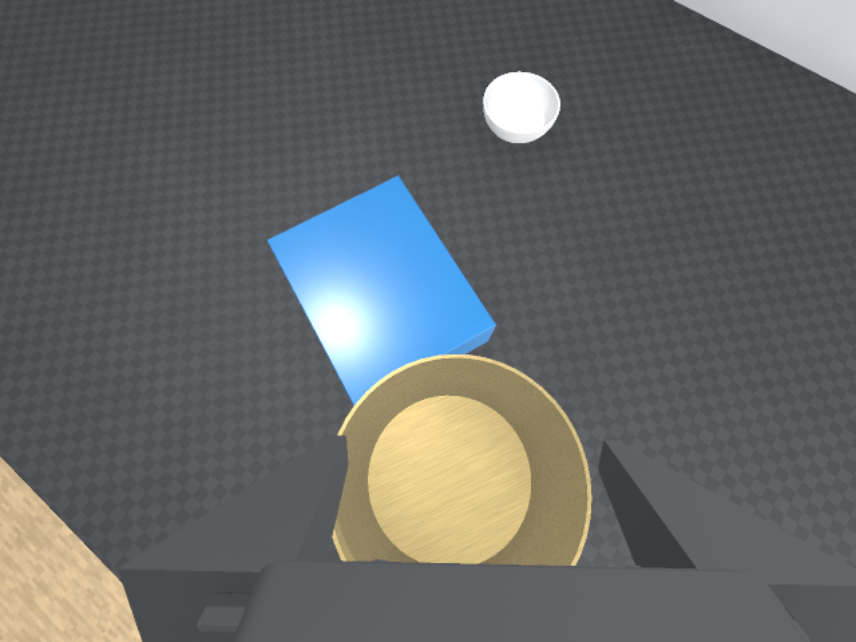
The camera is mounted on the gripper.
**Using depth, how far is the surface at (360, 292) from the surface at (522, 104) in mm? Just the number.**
291

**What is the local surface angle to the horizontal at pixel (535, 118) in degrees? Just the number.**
0

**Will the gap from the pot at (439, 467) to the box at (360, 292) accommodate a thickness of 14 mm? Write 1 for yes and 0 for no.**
0

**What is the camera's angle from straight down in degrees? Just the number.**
17

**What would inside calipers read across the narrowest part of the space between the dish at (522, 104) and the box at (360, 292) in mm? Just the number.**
123

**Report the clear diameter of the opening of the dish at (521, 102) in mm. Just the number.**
75

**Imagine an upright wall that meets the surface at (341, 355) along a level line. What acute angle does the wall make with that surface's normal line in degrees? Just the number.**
0

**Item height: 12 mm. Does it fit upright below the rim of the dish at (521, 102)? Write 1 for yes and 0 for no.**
1

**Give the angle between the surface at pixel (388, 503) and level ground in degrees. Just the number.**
0

